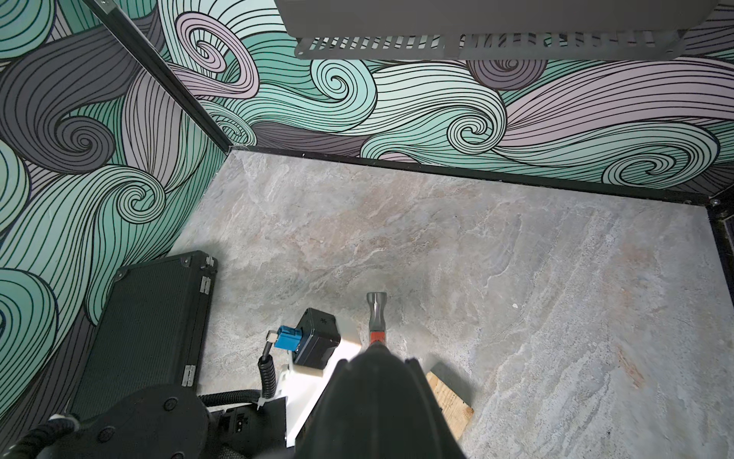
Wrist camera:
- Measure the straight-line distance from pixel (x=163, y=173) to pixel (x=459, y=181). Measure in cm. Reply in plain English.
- About 75.4 centimeters.
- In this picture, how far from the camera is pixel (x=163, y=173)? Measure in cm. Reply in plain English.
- 67.1 centimeters from the camera.
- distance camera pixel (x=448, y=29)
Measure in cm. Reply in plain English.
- The depth is 25.4 centimeters.
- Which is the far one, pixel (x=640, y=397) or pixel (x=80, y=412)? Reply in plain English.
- Pixel (x=80, y=412) sits farther back.
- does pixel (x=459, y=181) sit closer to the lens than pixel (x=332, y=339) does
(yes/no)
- No
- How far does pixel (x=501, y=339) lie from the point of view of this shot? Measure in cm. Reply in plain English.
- Roughly 44.7 centimeters from the viewpoint.
